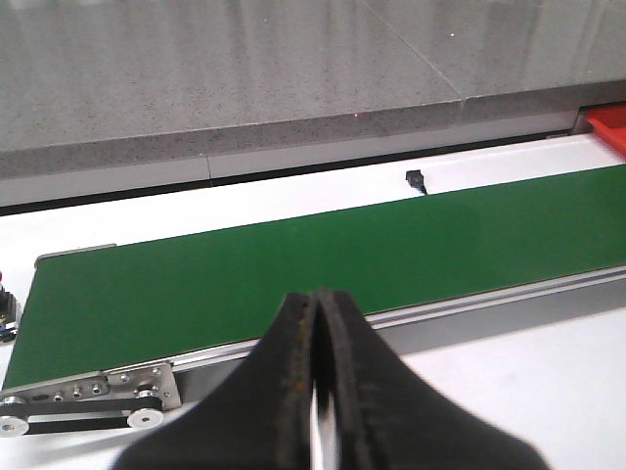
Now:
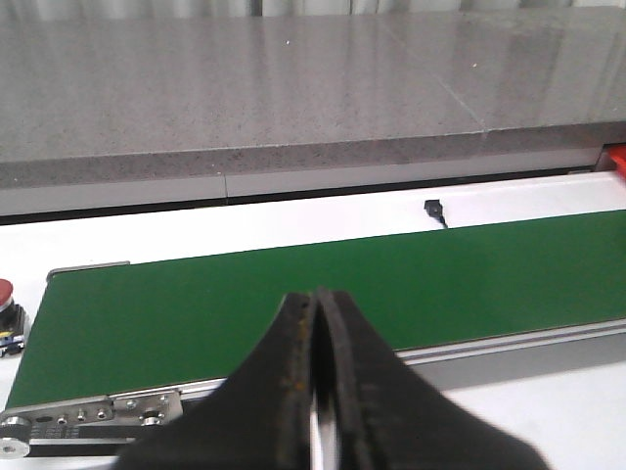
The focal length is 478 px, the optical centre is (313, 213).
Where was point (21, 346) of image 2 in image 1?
[14, 332]
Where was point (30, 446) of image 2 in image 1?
[29, 424]
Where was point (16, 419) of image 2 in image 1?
[13, 398]
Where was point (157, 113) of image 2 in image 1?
[136, 97]
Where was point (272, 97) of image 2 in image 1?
[251, 76]
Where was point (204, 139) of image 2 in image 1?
[185, 121]
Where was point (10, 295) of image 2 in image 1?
[0, 282]
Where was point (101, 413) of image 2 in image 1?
[96, 388]
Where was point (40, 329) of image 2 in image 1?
[31, 313]
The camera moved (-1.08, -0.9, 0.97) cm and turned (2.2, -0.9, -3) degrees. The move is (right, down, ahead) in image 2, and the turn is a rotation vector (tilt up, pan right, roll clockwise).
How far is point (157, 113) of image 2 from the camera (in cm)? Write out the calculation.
In image 1: (136, 97)
Lens distortion: small
Corrected for the turn = (136, 97) rotated by (-2.2, 0.9, 3) degrees = (152, 108)
Parallax in x = 152 − 157 = -5 px, too small to triangulate
Estimated depth ≈ 70.8 cm
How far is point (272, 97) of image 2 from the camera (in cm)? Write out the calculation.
In image 1: (251, 76)
Lens distortion: small
Corrected for the turn = (251, 76) rotated by (-2.2, 0.9, 3) degrees = (266, 93)
Parallax in x = 266 − 272 = -6 px, too small to triangulate
Estimated depth ≈ 75.9 cm
